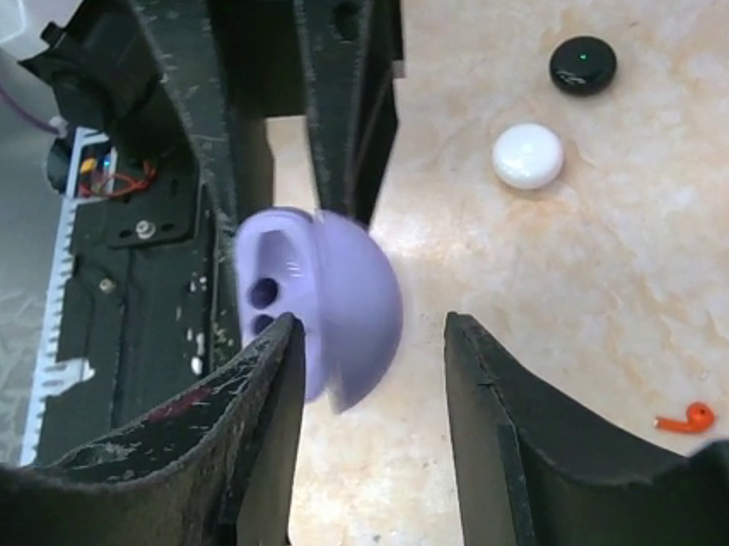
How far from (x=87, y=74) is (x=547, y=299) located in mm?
330

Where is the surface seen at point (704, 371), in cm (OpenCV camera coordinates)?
(20.4, 5.9, 39.3)

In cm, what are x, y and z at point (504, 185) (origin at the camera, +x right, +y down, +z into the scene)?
(10.0, -6.3, 47.1)

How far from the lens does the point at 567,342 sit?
16.50 inches

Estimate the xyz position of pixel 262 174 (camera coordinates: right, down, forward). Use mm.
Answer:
(-31, -30, 202)

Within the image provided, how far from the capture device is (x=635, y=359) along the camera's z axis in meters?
0.405

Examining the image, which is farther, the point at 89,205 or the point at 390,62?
the point at 89,205

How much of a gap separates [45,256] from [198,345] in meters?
0.159

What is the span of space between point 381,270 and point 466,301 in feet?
0.971

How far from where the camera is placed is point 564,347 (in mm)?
418

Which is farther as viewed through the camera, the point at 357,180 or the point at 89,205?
the point at 89,205

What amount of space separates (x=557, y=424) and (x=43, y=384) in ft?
1.574

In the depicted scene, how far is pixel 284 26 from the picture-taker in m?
0.185

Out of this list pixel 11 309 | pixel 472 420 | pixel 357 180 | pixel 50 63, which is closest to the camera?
pixel 472 420

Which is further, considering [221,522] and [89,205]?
[89,205]

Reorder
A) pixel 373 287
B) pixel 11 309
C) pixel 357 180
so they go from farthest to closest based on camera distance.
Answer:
pixel 11 309
pixel 357 180
pixel 373 287

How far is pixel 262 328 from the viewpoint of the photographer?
16.3 centimetres

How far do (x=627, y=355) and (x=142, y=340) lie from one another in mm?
330

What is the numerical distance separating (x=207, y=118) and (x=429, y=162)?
13.39 inches

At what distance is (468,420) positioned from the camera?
11.0 cm

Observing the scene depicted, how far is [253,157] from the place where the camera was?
0.191m

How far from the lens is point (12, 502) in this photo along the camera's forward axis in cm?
3.9

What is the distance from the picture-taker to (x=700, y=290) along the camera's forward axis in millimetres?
411
